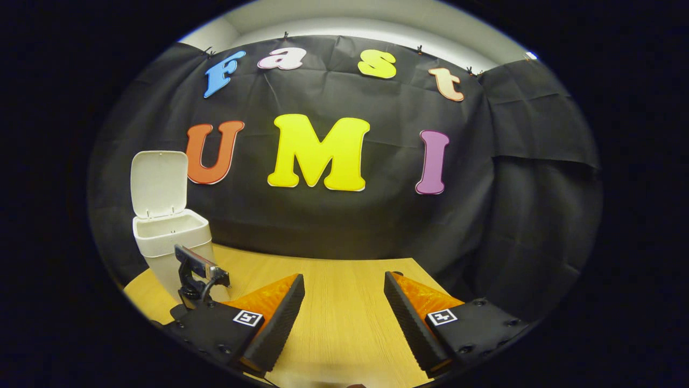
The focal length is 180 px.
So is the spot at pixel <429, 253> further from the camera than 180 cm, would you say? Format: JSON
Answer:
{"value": false}
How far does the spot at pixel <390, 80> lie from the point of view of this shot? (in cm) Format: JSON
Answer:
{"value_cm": 62.0}
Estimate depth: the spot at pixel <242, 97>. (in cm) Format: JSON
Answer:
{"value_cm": 54.5}
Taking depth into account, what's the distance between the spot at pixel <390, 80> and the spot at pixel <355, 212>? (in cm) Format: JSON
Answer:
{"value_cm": 73.3}
